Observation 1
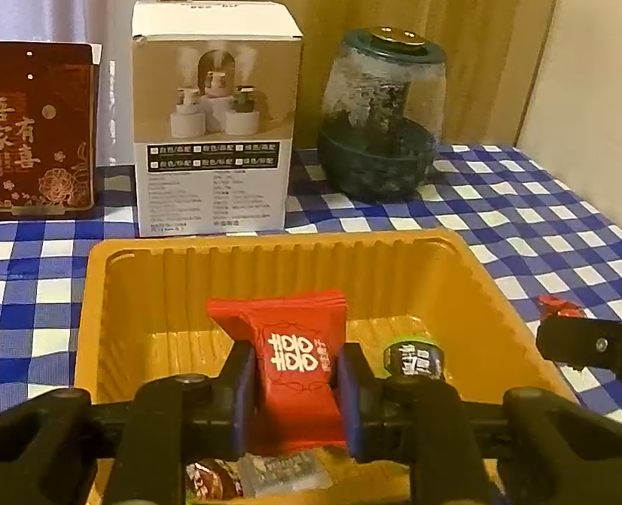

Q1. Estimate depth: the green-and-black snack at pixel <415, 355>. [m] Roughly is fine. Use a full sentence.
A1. The green-and-black snack at pixel <415, 355> lies at roughly 0.38 m from the camera.

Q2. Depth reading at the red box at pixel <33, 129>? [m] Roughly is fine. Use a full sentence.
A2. The range from the camera to the red box at pixel <33, 129> is 0.42 m.

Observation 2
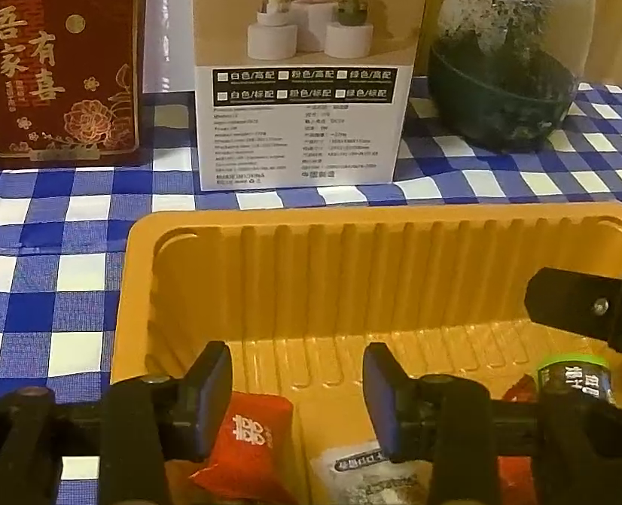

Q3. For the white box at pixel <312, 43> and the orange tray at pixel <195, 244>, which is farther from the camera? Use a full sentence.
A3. In this photo, of the white box at pixel <312, 43> and the orange tray at pixel <195, 244>, the more distant one is the white box.

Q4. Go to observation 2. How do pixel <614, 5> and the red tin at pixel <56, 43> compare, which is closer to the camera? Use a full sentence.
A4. Comparing how far pixel <614, 5> and the red tin at pixel <56, 43> are from the camera, the nearer is the red tin at pixel <56, 43>.

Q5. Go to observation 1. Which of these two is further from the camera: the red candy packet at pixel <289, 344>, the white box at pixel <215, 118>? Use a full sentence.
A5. Measured from the camera, the farther of the red candy packet at pixel <289, 344> and the white box at pixel <215, 118> is the white box.

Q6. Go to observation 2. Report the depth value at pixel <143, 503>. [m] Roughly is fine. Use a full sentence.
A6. The camera's distance to pixel <143, 503> comes out to 0.06 m.

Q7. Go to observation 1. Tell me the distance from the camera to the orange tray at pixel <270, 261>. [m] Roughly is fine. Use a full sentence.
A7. Seen from the camera, the orange tray at pixel <270, 261> lies at a depth of 0.40 m.

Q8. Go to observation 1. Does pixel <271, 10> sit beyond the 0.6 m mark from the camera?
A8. No

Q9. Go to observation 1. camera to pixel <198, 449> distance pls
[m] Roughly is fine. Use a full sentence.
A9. Measured from the camera, pixel <198, 449> is 0.10 m away.

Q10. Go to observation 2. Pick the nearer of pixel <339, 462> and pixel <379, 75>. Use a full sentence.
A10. Looking at pixel <339, 462> and pixel <379, 75>, the camera sits closer to pixel <339, 462>.

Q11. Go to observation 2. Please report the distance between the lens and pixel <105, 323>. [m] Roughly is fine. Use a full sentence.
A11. Pixel <105, 323> has a depth from the camera of 0.28 m.

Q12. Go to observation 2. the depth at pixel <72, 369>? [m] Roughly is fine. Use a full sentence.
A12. Pixel <72, 369> lies at roughly 0.26 m from the camera.

